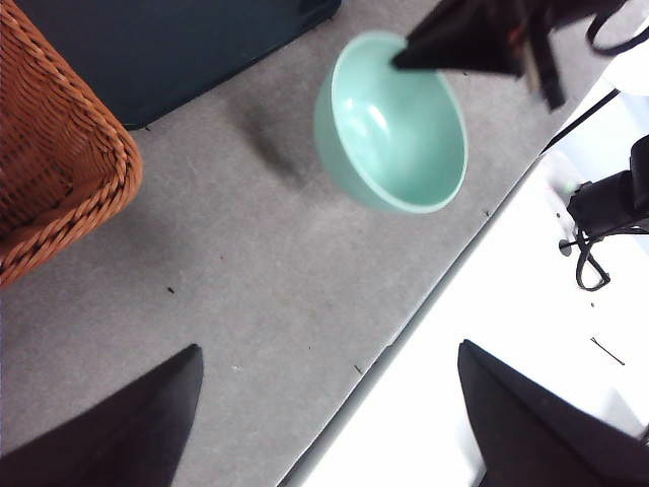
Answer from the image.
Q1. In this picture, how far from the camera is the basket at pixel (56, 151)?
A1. About 29.9cm

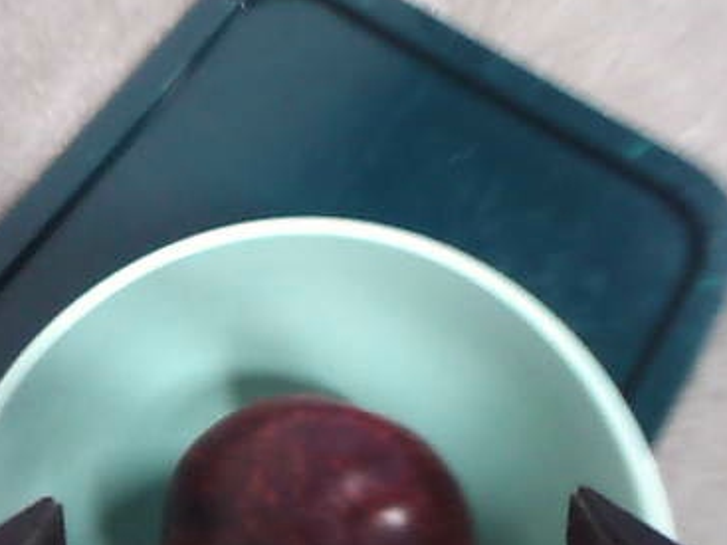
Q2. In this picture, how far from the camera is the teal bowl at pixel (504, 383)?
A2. About 18.8cm

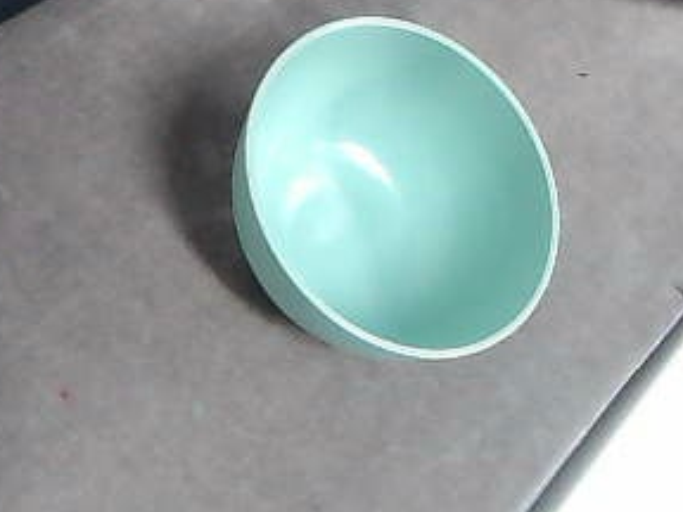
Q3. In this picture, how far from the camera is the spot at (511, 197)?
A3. About 39.7cm

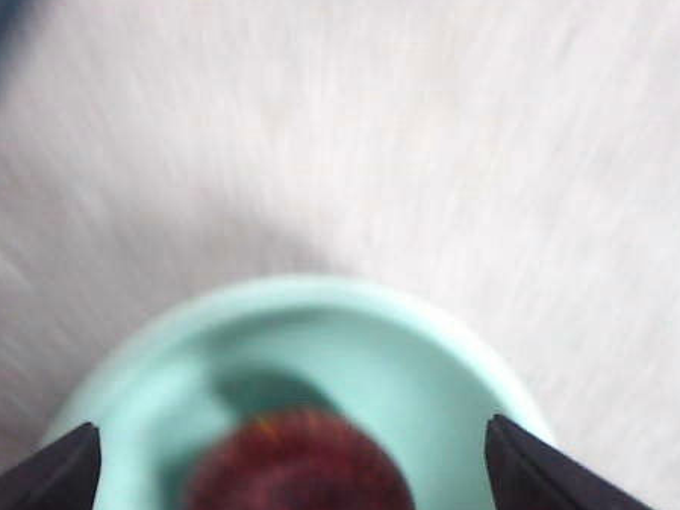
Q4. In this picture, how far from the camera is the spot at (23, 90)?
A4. About 19.4cm

